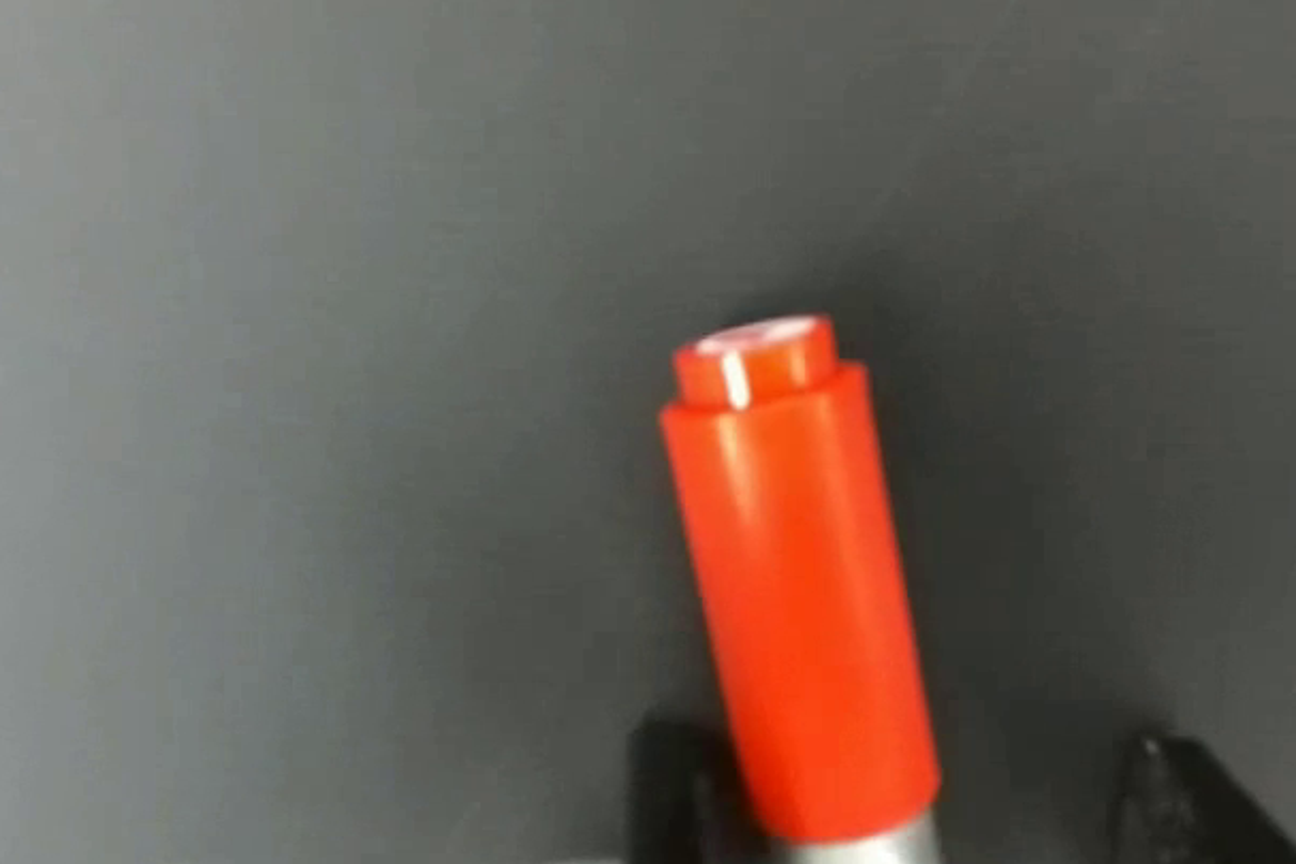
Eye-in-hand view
(1) Let me know the depth of the red cap.
Options: 12 inches | 4 inches | 6 inches | 8 inches
Solution: 6 inches
(2) How long would the red cap be if I held it up to a ruler?
Options: 4 inches | 2 inches | 7 inches
Solution: 2 inches
